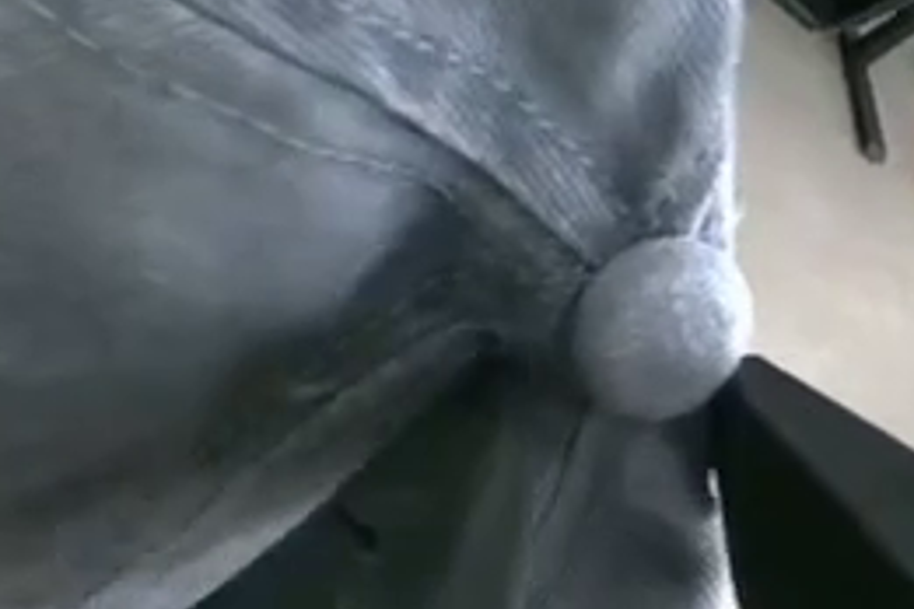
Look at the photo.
Prompt: Before I do anything, I need to know how wide the top button at pixel [653, 316] is. (in cm) Use a full sentence.
Response: The top button at pixel [653, 316] measures 1.4 centimeters across.

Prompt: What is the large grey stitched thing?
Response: It is a fabric cap with a round button on top.

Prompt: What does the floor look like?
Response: The floor is a plain beige surface.

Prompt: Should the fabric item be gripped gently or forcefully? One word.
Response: Gently

